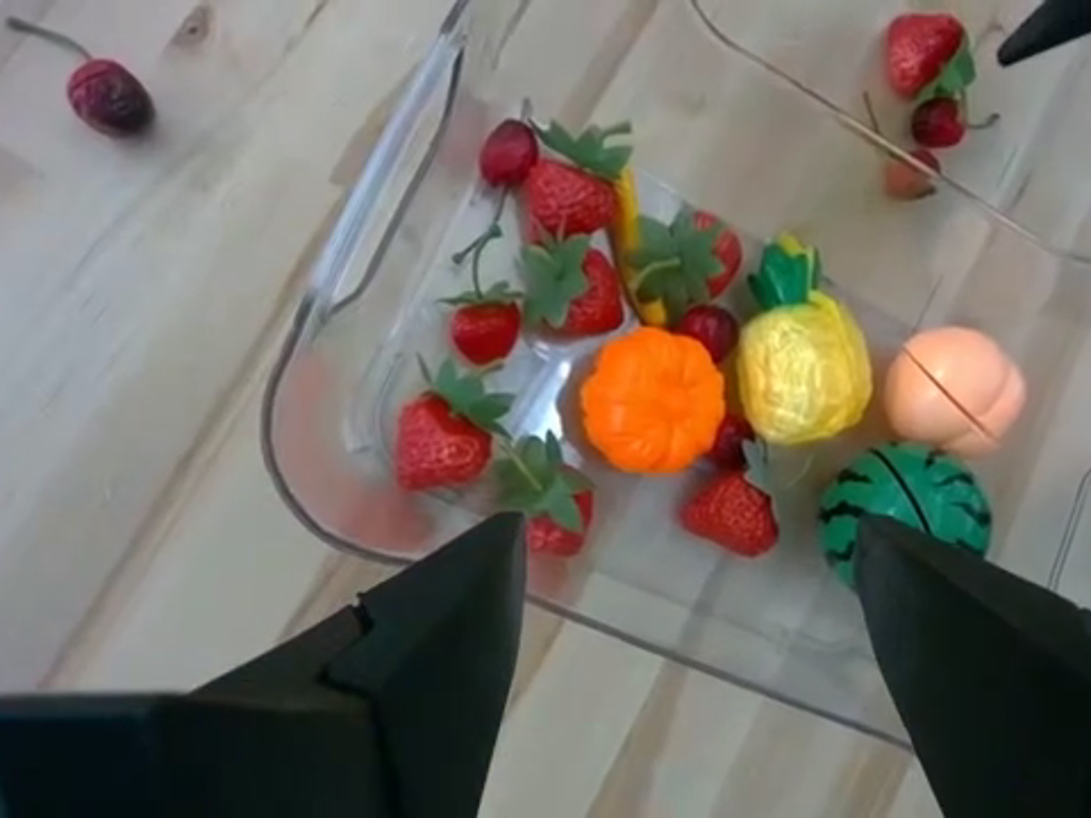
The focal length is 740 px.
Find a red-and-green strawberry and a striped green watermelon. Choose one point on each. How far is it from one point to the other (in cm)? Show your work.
Red-and-green strawberry: pixel (451, 428), depth ≈ 23.9 cm
Striped green watermelon: pixel (905, 485), depth ≈ 25.8 cm
Difference in the image plane ≈ 15.6 cm
Depth difference = 25.8 − 23.9 = 1.9 cm
Distance = √(difference in the image plane² + depth difference²) = √(15.6² + 1.9²) = 15.7 cm
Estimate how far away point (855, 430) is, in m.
0.30
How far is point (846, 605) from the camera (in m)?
0.31
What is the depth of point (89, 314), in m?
0.24
